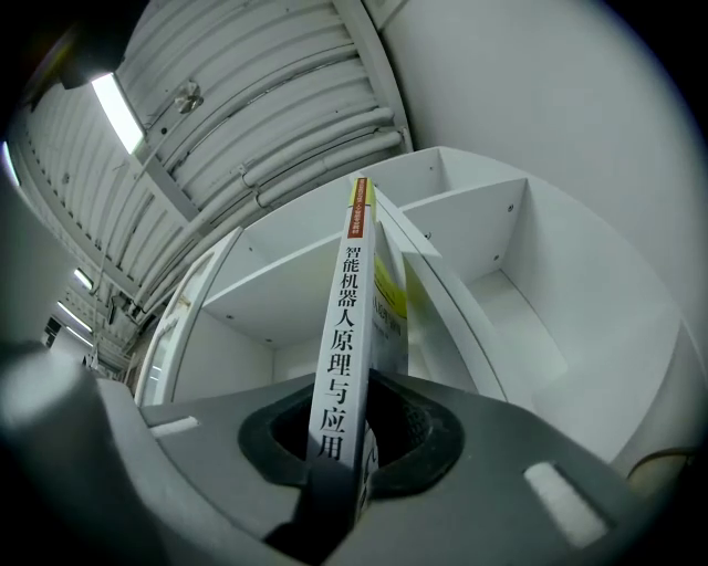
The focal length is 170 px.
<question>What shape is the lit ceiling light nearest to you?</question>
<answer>It is a long, narrow rectangle.</answer>
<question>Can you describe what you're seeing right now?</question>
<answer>I see a book with Chinese characters on its spine held upright in my gripper, in front of white shelving under a ribbed white ceiling with pipes and lights.</answer>
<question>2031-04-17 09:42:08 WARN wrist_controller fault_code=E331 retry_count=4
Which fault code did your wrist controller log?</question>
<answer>The wrist controller logged fault code E331.</answer>
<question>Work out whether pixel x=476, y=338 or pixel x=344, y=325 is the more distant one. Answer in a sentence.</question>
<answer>Depth comparison of pixel x=476, y=338 and pixel x=344, y=325: the farther is pixel x=476, y=338.</answer>
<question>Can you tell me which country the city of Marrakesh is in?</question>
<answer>Marrakesh is in Morocco.</answer>
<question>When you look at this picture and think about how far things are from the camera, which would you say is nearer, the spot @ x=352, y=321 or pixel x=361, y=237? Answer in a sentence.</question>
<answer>Comparing the spot @ x=352, y=321 and pixel x=361, y=237, the smaller distance from the camera belongs to the spot @ x=352, y=321.</answer>
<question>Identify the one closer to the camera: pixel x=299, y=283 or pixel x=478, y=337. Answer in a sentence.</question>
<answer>Between pixel x=478, y=337 and pixel x=299, y=283, the nearer to the camera turns out to be pixel x=478, y=337.</answer>
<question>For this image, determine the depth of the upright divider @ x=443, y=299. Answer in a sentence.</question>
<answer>Along the camera's viewing axis, the upright divider @ x=443, y=299 is 12.9 cm out.</answer>
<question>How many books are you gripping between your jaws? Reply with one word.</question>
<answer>One</answer>
